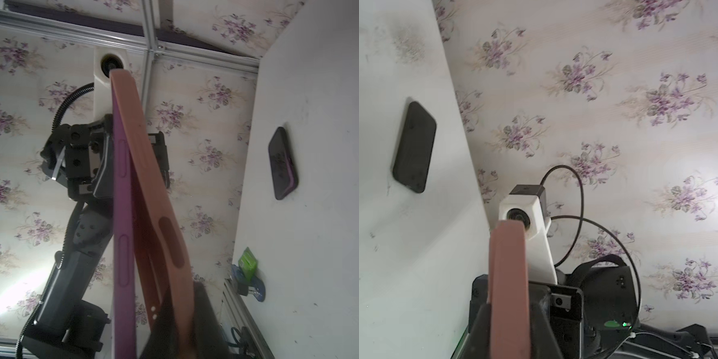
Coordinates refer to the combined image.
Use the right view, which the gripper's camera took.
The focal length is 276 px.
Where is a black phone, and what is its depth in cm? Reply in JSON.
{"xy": [414, 148], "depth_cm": 49.0}
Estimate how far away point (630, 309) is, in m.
0.30
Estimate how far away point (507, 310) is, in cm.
7.7
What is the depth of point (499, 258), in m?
0.08
